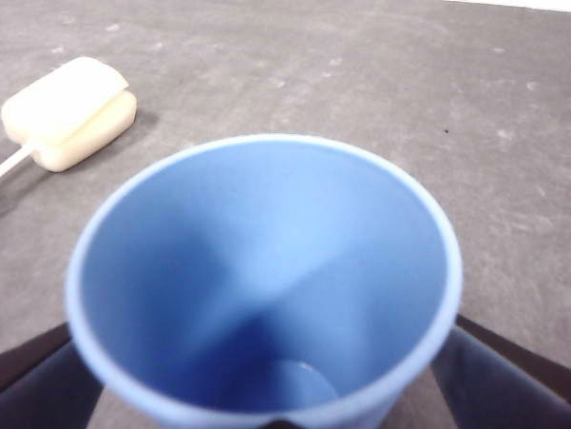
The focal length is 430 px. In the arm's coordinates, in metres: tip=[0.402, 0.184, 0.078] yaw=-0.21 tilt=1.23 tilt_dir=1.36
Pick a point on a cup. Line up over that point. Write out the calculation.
Cup: at (265, 280)
Going straight down, the gripper lands at: (272, 394)
Gap right in the image ≈ -0.003 m
Gap up in the image ≈ 0.018 m
Image right, in the arm's axes = (cos(yaw), sin(yaw)) = (cos(-0.21), sin(-0.21)) = (0.978, -0.208)
Image up, in the arm's axes = (-sin(yaw), cos(yaw)) = (0.208, 0.978)
Move = gap right × image right + gap up × image up = -0.003 × (0.978, -0.208) + 0.018 × (0.208, 0.978) = (0.001, 0.018) m
Target = tip + move = (0.402, 0.184) + (0.001, 0.018) = (0.403, 0.202) m
Length of the move = √(0.001² + 0.018²) = 0.018 m
Lined up before moving (within 0.02 m)? 0.018 < 0.02, so yes
